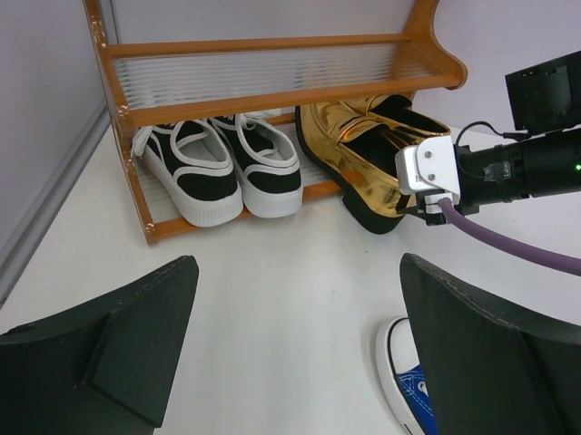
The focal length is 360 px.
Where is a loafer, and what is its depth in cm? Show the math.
Location: (354, 147)
Endpoints: (331, 178), (390, 133)
Apparent span = sqrt((390 - 331)^2 + (178 - 133)^2) = 74 px
Actual span ≈ 10.8 cm
Depth = focal length * actual span / apparent span = 360 * 10.8 / 74 = 52.5 cm
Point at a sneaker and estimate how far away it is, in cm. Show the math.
Location: (186, 154)
Endpoints: (167, 189), (223, 144)
Apparent span = sqrt((223 - 167)^2 + (189 - 144)^2) = 72 px
Actual span ≈ 9.1 cm
Depth = focal length * actual span / apparent span = 360 * 9.1 / 72 = 45.5 cm
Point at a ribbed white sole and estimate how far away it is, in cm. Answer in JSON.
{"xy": [202, 213], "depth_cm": 41.8}
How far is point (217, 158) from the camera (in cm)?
42.2
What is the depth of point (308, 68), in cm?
54.6
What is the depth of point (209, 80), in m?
0.473
